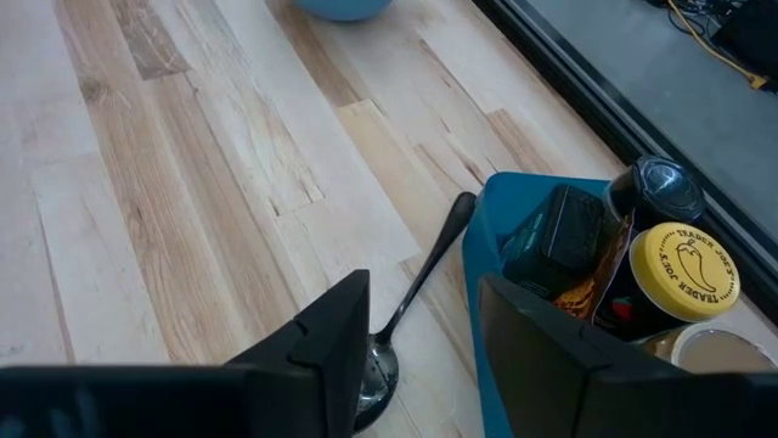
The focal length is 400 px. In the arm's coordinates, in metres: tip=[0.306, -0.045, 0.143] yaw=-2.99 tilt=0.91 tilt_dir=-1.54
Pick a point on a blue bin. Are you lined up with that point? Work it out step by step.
Blue bin: at (484, 256)
Where the gripper would land if lowered vertically: (365, 381)
Offset right in the image ≈ 0.066 m
Offset up in the image ≈ 0.067 m
Image right, in the arm's axes = (cos(yaw), sin(yaw)) = (cos(-2.99), sin(-2.99)) = (-0.989, -0.151)
Image up, in the arm's axes = (-sin(yaw), cos(yaw)) = (0.151, -0.989)
Move = offset right × image right + offset up × image up = 0.066 × (-0.989, -0.151) + 0.067 × (0.151, -0.989) = (-0.055, -0.076) m
Goal = tip + move = (0.306, -0.045) + (-0.055, -0.076) = (0.251, -0.121) m
Length of the move = √((-0.055)² + (-0.076)²) = 0.094 m
Lined up (within 0.02 m)? 0.094 ≥ 0.02, so no
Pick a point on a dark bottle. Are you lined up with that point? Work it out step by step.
Dark bottle: at (653, 189)
Where the gripper would land if lowered vertically: (365, 381)
Offset right in the image ≈ 0.144 m
Offset up in the image ≈ 0.086 m
Image right, in the arm's axes = (cos(yaw), sin(yaw)) = (cos(-2.99), sin(-2.99)) = (-0.989, -0.151)
Image up, in the arm's axes = (-sin(yaw), cos(yaw)) = (0.151, -0.989)
Move = offset right × image right + offset up × image up = 0.144 × (-0.989, -0.151) + 0.086 × (0.151, -0.989) = (-0.129, -0.107) m
Goal = tip + move = (0.306, -0.045) + (-0.129, -0.107) = (0.177, -0.152) m
Length of the move = √((-0.129)² + (-0.107)²) = 0.168 m
Lined up (within 0.02 m)? 0.168 ≥ 0.02, so no
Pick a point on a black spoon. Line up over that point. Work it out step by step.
Black spoon: at (413, 292)
Where the gripper would land if lowered vertically: (365, 381)
Offset right in the image ≈ 0.031 m
Offset up in the image ≈ 0.058 m
Image right, in the arm's axes = (cos(yaw), sin(yaw)) = (cos(-2.99), sin(-2.99)) = (-0.989, -0.151)
Image up, in the arm's axes = (-sin(yaw), cos(yaw)) = (0.151, -0.989)
Move = offset right × image right + offset up × image up = 0.031 × (-0.989, -0.151) + 0.058 × (0.151, -0.989) = (-0.022, -0.062) m
Goal = tip + move = (0.306, -0.045) + (-0.022, -0.062) = (0.284, -0.107) m
Length of the move = √((-0.022)² + (-0.062)²) = 0.066 m
Lined up already (within 0.02 m)? 0.066 ≥ 0.02, so no
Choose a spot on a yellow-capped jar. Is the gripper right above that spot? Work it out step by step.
Yellow-capped jar: at (677, 270)
Where the gripper would land if lowered vertically: (365, 381)
Offset right in the image ≈ 0.137 m
Offset up in the image ≈ 0.037 m
Image right, in the arm's axes = (cos(yaw), sin(yaw)) = (cos(-2.99), sin(-2.99)) = (-0.989, -0.151)
Image up, in the arm's axes = (-sin(yaw), cos(yaw)) = (0.151, -0.989)
Move = offset right × image right + offset up × image up = 0.137 × (-0.989, -0.151) + 0.037 × (0.151, -0.989) = (-0.130, -0.057) m
Goal = tip + move = (0.306, -0.045) + (-0.130, -0.057) = (0.176, -0.102) m
Length of the move = √((-0.130)² + (-0.057)²) = 0.142 m
Lined up (within 0.02 m)? 0.142 ≥ 0.02, so no
